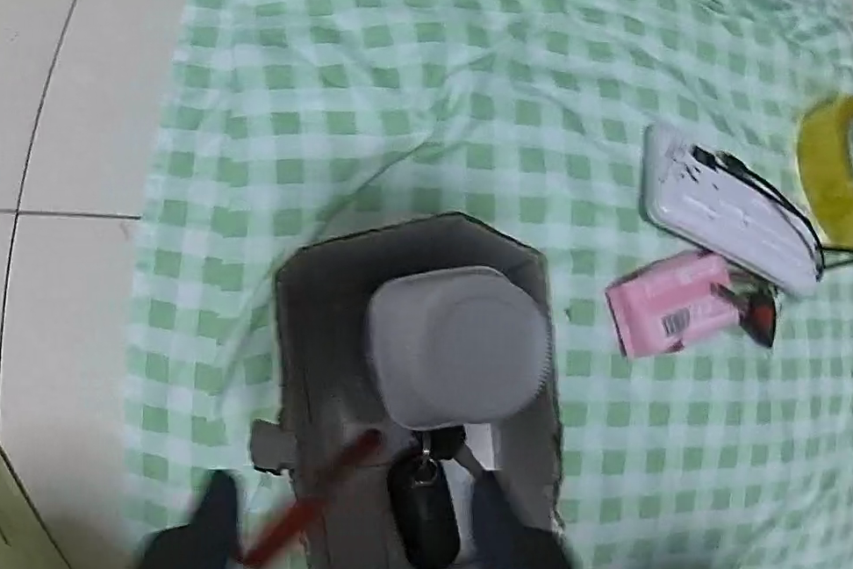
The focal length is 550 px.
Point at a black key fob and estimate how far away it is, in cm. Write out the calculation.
Location: (426, 522)
Endpoints: (393, 517), (453, 502)
Span in pixels = sqrt((453 - 393)**2 + (517 - 502)**2) = 62 px
True span ~ 3.2 cm
Distance from the camera = focal length * true span / span in pixels = 550 * 3.2 / 62 = 28.4 cm
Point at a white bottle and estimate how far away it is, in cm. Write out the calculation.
Location: (457, 347)
Endpoints: (450, 269), (467, 424)
Span in pixels = sqrt((467 - 450)**2 + (424 - 269)**2) = 156 px
True span ~ 4.3 cm
Distance from the camera = focal length * true span / span in pixels = 550 * 4.3 / 156 = 15.2 cm
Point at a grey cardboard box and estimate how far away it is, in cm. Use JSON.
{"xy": [348, 547], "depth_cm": 28.2}
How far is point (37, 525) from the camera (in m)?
0.285
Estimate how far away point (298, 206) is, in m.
0.283
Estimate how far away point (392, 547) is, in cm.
28.4
